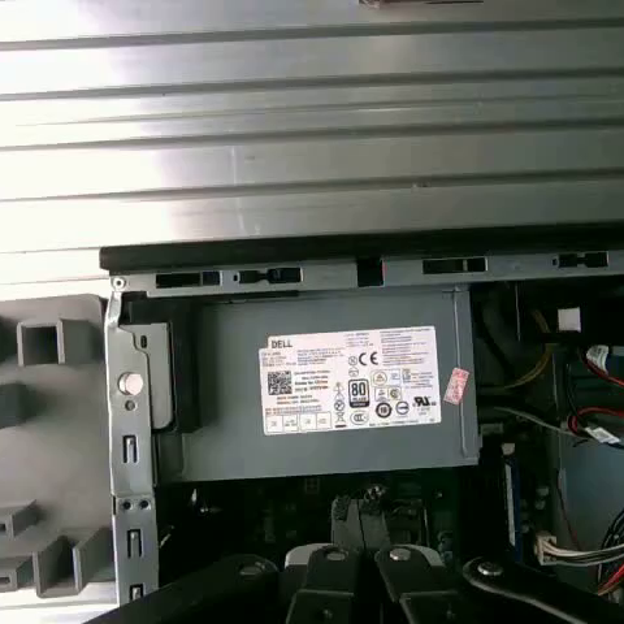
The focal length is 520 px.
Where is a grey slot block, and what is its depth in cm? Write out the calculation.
Pixel: (63, 341)
Edge pixels: (17, 343), (95, 341)
Size in the image = √((95 - 17)² + (343 - 341)²) = 78 px
Physical size ≈ 5.0 cm
Distance from the camera = focal length · physical size / size in the image = 520 · 5.0 / 78 = 33.3 cm
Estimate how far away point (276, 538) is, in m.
0.36
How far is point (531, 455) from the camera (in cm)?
36.5
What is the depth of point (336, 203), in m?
0.38
